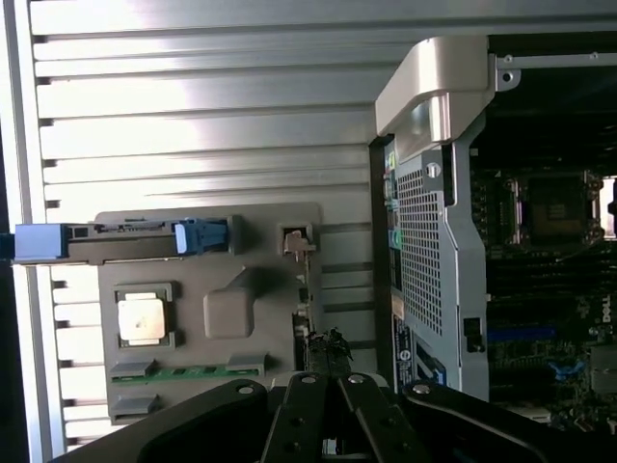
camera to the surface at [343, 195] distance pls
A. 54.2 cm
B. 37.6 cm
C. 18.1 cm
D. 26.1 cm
B.
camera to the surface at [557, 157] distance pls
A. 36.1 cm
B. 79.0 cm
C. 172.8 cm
A.
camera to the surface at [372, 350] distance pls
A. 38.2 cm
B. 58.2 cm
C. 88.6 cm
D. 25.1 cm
A.
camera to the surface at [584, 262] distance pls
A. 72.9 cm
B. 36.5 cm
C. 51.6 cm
B.
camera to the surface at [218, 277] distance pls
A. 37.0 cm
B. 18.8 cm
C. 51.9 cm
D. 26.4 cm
A.
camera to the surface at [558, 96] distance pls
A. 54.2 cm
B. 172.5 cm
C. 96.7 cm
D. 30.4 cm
D.
